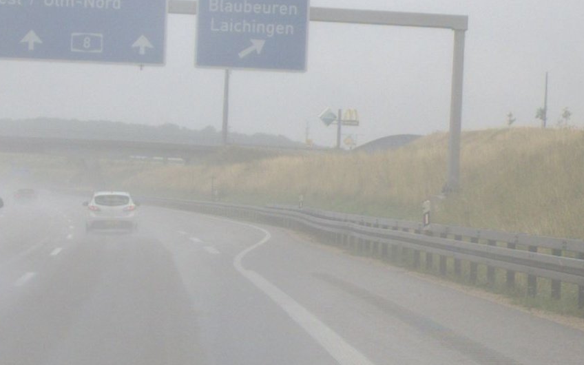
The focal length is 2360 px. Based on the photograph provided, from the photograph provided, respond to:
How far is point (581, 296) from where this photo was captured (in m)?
32.2

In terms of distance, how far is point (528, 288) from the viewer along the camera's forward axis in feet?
120

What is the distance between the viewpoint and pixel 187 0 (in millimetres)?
79906

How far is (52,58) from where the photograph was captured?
261 ft

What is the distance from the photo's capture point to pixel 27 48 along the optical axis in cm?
7978

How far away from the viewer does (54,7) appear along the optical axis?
7979cm
